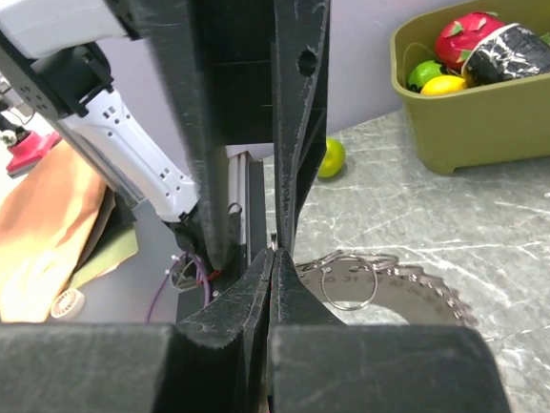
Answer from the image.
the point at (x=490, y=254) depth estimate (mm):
493
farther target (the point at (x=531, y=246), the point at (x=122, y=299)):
point at (x=122, y=299)
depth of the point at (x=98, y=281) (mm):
766
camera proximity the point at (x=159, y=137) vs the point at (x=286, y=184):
point at (x=286, y=184)
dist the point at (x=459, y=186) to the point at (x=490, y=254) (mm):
135
